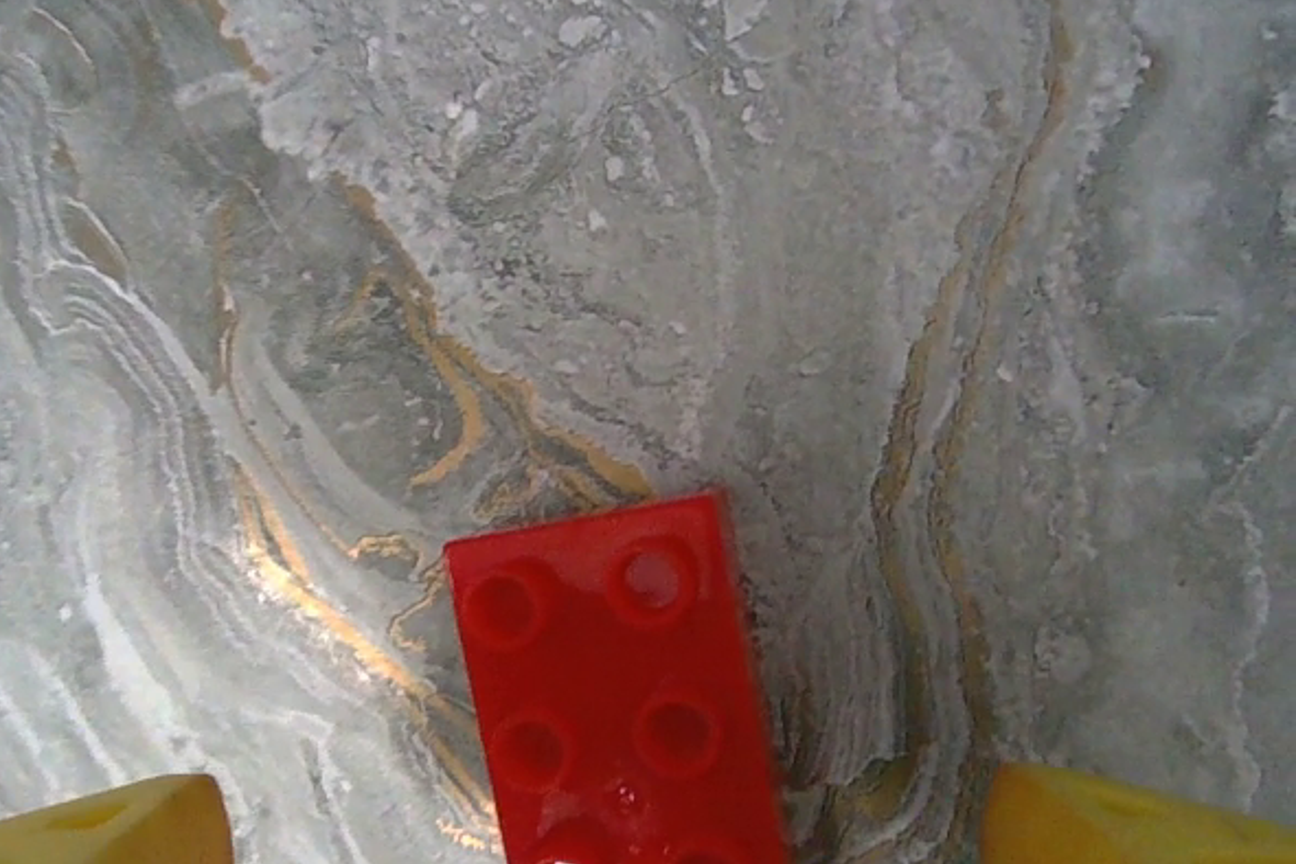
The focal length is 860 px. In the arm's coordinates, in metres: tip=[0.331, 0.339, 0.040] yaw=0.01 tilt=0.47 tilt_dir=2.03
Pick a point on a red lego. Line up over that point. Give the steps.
Red lego: pixel (628, 751)
Spot straight below the gripper: (610, 805)
Offset right in the picture ≈ 0.002 m
Offset up in the picture ≈ 0.006 m
Picture right, in the arm's axes = (cos(yaw), sin(yaw)) = (cos(0.01), sin(0.01)) = (1.000, 0.010)
Picture up, in the arm's axes = (-sin(yaw), cos(yaw)) = (-0.010, 1.000)
Move = offset right × picture right + offset up × picture up = 0.002 × (1.000, 0.010) + 0.006 × (-0.010, 1.000) = (0.002, 0.006) m
New position = tip + move = (0.331, 0.339) + (0.002, 0.006) = (0.333, 0.345) m
Distance to move = √(0.002² + 0.006²) = 0.006 m
Lined up before the move (within 0.02 m)? 0.006 < 0.02, so yes
